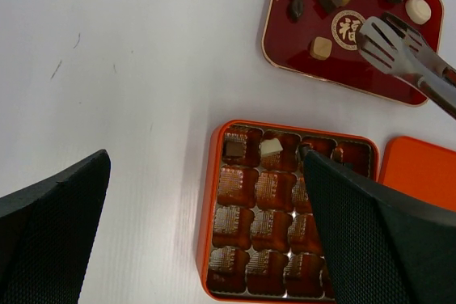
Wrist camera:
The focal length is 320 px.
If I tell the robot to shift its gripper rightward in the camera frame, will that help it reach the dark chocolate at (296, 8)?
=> yes
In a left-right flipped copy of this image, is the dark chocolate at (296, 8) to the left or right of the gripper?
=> left
